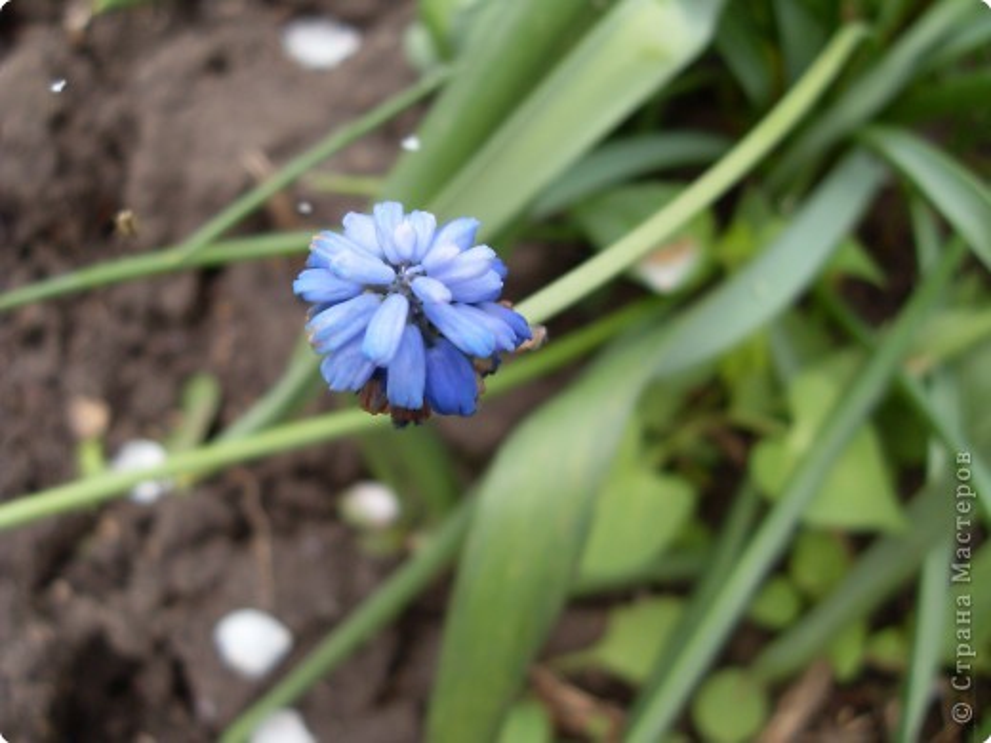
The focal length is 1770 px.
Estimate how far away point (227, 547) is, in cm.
30.4
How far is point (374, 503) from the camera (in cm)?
30.7
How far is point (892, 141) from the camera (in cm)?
26.4
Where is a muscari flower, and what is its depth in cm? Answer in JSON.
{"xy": [408, 313], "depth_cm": 17.4}
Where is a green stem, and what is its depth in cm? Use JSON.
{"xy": [702, 185], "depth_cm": 23.3}
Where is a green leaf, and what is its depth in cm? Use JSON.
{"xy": [627, 164], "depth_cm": 28.0}
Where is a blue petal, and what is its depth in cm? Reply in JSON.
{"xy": [408, 372], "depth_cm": 16.9}
